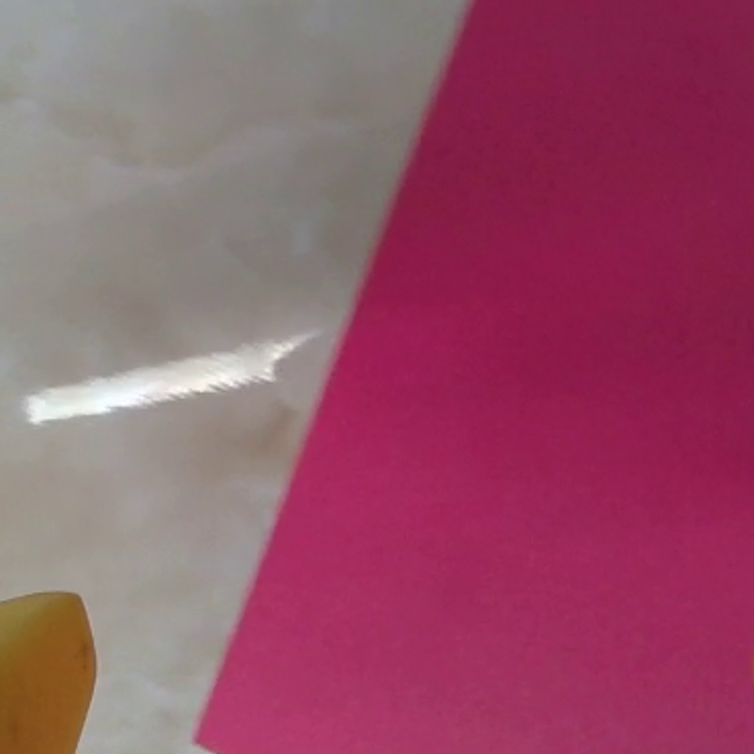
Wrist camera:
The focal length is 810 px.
Operator: Am I to the right of the pink paper at (x=714, y=334), meaning I should slide left?
Robot: No
Operator: How far is the pink paper at (x=714, y=334) displaced vertically from the end effector's aim, in the end effector frame?
Robot: Up 2.0 centimetres
